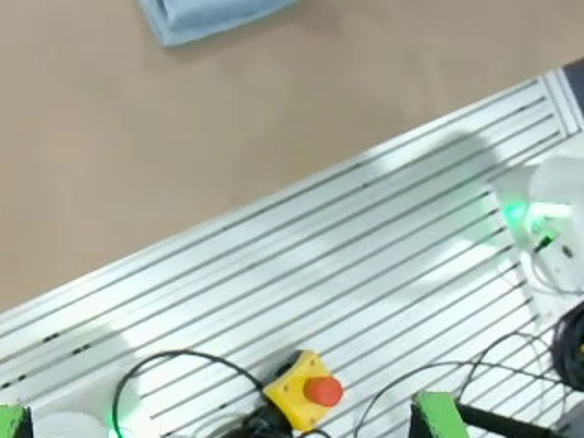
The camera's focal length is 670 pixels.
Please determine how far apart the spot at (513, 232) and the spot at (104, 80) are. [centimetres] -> 63.7 centimetres
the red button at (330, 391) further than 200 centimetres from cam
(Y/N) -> N
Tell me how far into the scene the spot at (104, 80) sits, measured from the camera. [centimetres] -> 69.2 centimetres
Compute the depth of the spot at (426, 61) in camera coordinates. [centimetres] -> 81.0 centimetres
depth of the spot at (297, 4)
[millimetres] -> 764 millimetres
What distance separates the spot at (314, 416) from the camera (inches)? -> 31.7 inches
